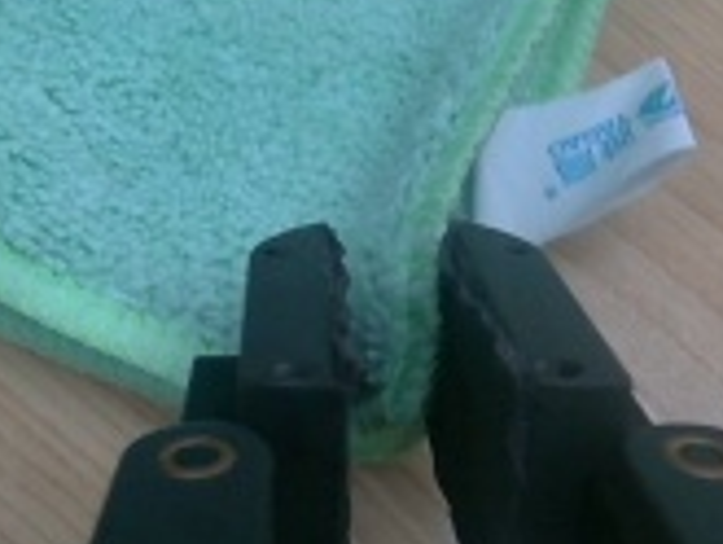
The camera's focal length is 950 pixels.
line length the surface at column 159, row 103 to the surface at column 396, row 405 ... 56 mm
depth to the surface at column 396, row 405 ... 98 mm
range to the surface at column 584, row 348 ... 79 mm
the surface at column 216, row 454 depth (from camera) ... 71 mm
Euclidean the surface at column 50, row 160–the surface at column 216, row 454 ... 64 mm
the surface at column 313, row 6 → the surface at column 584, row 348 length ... 79 mm
